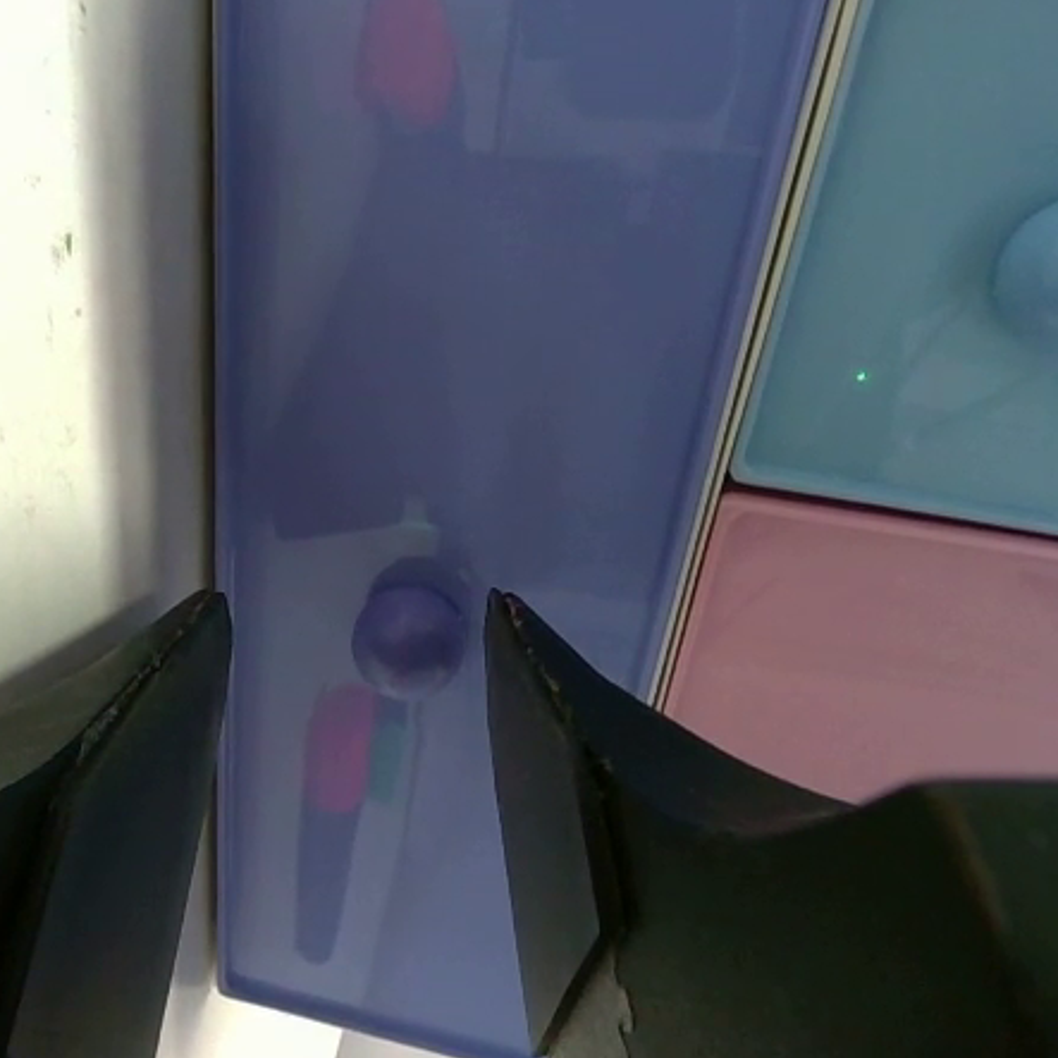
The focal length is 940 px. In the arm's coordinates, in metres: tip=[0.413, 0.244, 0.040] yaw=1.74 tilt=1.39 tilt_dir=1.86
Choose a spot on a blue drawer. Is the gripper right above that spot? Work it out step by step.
Blue drawer: at (1011, 232)
Going straight down, the gripper lands at: (179, 583)
Gap right in the image: about 0.028 m
Gap up in the image: about 0.060 m
Image right, in the arm's axes = (cos(yaw), sin(yaw)) = (cos(1.74), sin(1.74)) = (-0.168, 0.986)
Image up, in the arm's axes = (-sin(yaw), cos(yaw)) = (-0.986, -0.168)
Move = gap right * image right + gap up * image up = 0.028 * (-0.168, 0.986) + 0.060 * (-0.986, -0.168) = (-0.064, 0.018) m
Target = tip + move = (0.413, 0.244) + (-0.064, 0.018) = (0.349, 0.262) m
Distance to move = sqrt((-0.064)^2 + 0.018^2) = 0.066 m
Lined up (within 0.02 m)? 0.066 >= 0.02, so no
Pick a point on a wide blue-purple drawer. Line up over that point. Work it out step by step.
Wide blue-purple drawer: at (533, 278)
Going straight down, the gripper lands at: (179, 583)
Gap right in the image: about 0.025 m
Gap up in the image: about 0.049 m
Image right, in the arm's axes = (cos(yaw), sin(yaw)) = (cos(1.74), sin(1.74)) = (-0.168, 0.986)
Image up, in the arm's axes = (-sin(yaw), cos(yaw)) = (-0.986, -0.168)
Move = gap right * image right + gap up * image up = 0.025 * (-0.168, 0.986) + 0.049 * (-0.986, -0.168) = (-0.053, 0.016) m
Target = tip + move = (0.413, 0.244) + (-0.053, 0.016) = (0.360, 0.260) m
Distance to move = sqrt((-0.053)^2 + 0.016^2) = 0.055 m
Lined up before the move (within 0.02 m)? 0.055 >= 0.02, so no
